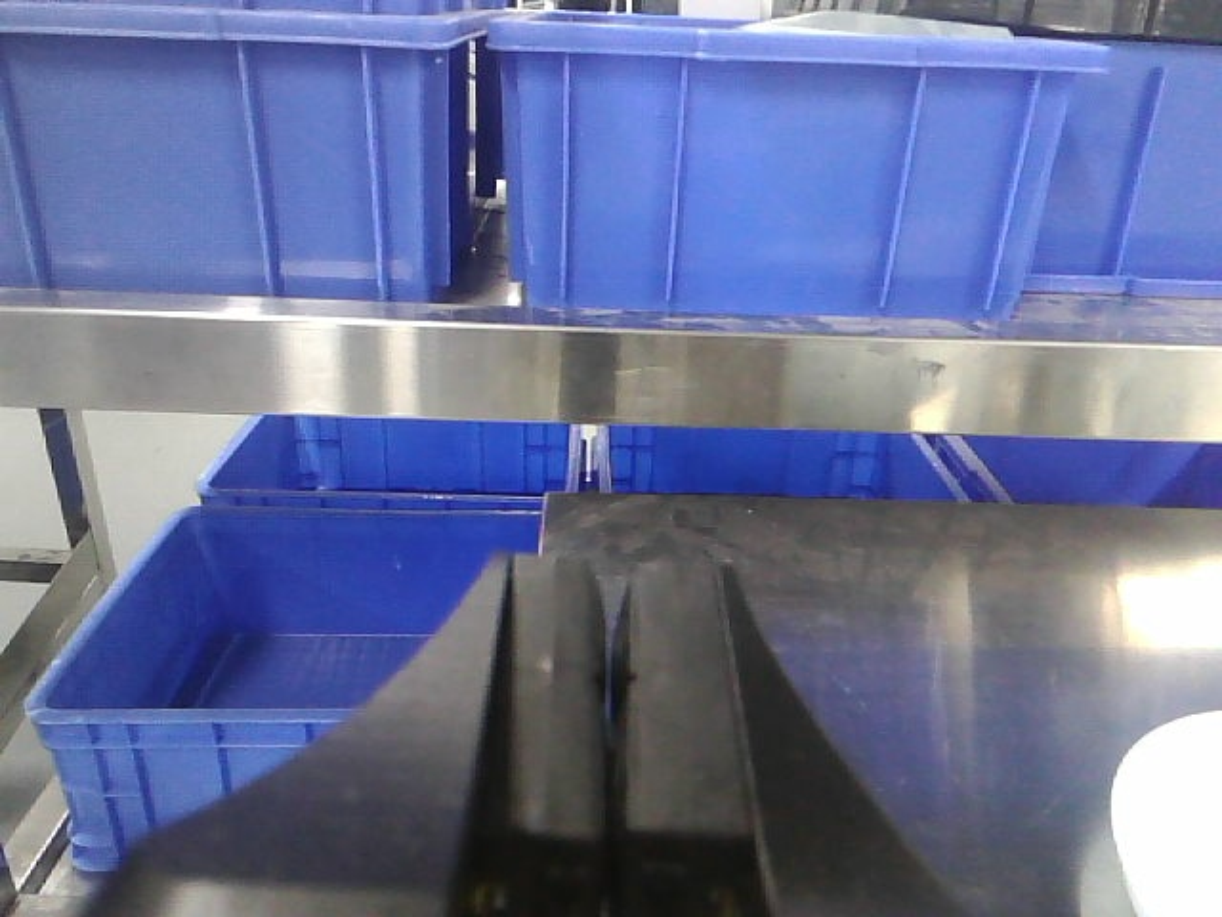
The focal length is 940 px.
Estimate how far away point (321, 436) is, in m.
1.35
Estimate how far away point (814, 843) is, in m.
0.07
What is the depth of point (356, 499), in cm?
101.3
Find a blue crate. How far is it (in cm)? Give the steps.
Location: (701, 167)
Edge pixels: (506, 157), (1044, 182)
Apparent size = √((1044 - 506)² + (182 - 157)²) = 539 px
True size ≈ 32.1 cm
Depth = focal length · true size / apparent size = 940 · 32.1 / 539 = 56.0 cm
